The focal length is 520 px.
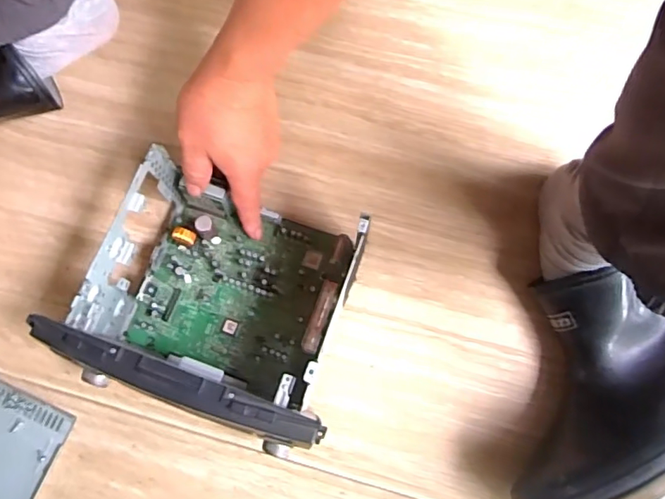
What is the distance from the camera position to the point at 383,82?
53.4 cm

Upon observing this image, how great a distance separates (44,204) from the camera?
1.660 feet

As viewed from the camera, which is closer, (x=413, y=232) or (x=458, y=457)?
(x=458, y=457)

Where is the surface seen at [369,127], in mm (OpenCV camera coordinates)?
(37, -123, 526)

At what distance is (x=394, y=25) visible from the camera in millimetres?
553

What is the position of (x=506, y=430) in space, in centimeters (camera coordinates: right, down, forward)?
(15.1, 15.7, 45.4)

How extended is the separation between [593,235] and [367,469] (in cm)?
26.4

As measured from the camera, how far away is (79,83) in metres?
0.534

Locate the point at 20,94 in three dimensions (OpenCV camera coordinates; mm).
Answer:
(-296, -147, 487)

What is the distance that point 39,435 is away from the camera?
451 mm

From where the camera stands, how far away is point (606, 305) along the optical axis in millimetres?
433

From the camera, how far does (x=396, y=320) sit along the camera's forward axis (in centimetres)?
47.9

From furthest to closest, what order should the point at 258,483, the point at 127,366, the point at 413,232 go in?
the point at 413,232
the point at 258,483
the point at 127,366

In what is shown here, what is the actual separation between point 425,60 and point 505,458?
38.9 cm

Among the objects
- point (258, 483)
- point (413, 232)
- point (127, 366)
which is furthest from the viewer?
point (413, 232)

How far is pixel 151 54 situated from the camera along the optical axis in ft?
1.785

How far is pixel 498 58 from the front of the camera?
0.534 meters

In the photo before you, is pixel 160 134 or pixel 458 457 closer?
pixel 458 457

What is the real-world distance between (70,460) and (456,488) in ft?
1.098

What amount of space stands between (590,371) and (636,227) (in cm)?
16.7

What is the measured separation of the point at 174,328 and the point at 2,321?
166 millimetres

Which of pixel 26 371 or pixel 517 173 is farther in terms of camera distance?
pixel 517 173

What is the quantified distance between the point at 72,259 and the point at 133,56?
223mm
